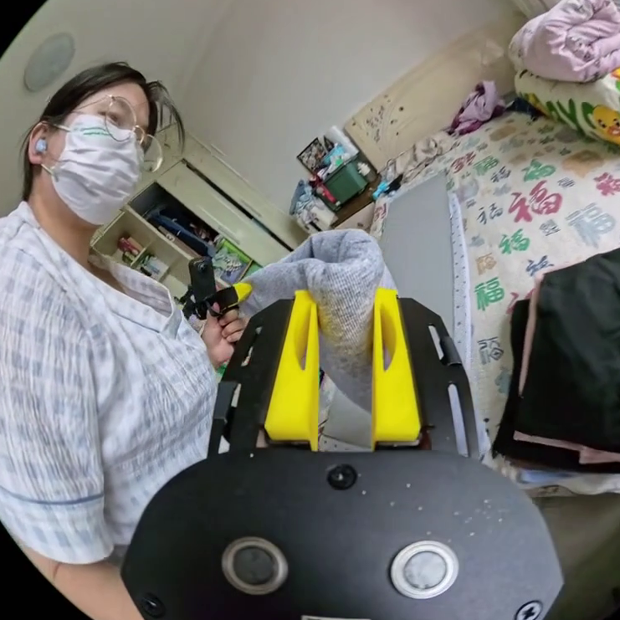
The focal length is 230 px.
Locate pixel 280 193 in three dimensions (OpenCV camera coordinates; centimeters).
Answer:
(-36.7, -131.4, 249.3)

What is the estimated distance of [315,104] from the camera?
5.146 feet

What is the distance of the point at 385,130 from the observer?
1.469m

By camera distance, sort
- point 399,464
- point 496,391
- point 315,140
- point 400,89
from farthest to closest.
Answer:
1. point 315,140
2. point 400,89
3. point 496,391
4. point 399,464

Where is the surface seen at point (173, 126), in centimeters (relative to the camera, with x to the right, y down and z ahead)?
(-169.9, -206.3, 201.1)

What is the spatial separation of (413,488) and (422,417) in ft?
0.075

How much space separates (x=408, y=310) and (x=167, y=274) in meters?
2.713

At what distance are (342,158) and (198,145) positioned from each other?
1770mm

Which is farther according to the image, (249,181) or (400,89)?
(249,181)

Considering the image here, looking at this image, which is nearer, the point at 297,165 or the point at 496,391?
the point at 496,391

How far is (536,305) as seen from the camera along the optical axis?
0.942 ft

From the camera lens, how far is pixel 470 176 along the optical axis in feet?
2.655

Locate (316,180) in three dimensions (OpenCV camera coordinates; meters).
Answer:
(0.030, -1.133, 1.878)

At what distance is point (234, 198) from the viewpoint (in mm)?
2339

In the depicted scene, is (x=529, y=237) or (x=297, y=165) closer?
(x=529, y=237)

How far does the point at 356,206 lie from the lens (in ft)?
5.918

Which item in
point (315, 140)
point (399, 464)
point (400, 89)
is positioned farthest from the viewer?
point (315, 140)

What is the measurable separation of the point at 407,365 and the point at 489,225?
0.815 metres

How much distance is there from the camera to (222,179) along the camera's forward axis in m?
2.283

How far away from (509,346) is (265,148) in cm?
259.4

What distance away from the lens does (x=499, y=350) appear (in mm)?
398

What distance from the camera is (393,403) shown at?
2.54 inches

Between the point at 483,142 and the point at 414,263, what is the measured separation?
0.906 m
